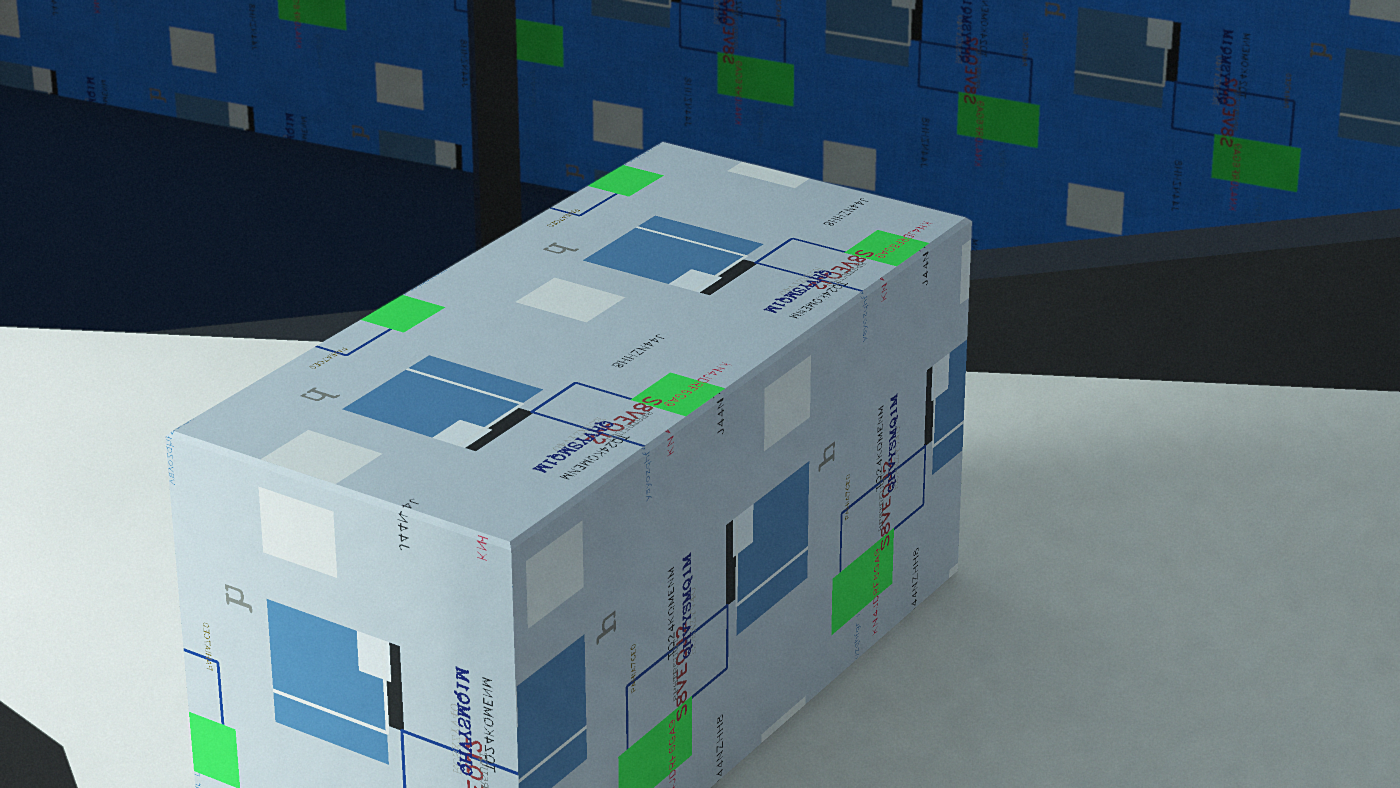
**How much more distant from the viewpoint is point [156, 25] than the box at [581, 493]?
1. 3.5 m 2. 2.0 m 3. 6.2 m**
1

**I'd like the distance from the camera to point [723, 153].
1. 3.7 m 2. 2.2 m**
1

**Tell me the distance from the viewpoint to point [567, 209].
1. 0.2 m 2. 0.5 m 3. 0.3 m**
2

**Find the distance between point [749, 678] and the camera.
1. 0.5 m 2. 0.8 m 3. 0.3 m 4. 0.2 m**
1

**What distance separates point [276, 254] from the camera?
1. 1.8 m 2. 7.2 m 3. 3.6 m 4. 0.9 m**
3

